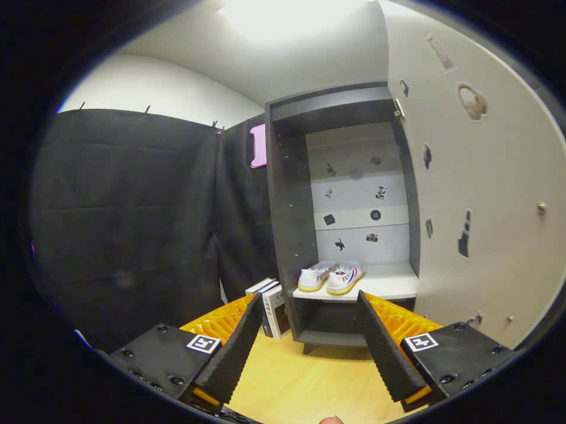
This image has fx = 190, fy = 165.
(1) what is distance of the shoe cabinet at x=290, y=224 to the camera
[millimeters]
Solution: ~524 mm
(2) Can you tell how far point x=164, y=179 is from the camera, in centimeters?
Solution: ~86.2 cm
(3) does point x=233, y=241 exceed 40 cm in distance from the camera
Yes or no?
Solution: Yes
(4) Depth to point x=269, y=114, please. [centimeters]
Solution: ~47.6 cm
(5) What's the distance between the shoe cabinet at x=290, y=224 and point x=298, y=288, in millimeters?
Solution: ~206 mm
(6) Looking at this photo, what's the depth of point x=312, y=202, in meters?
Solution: ~0.713 m
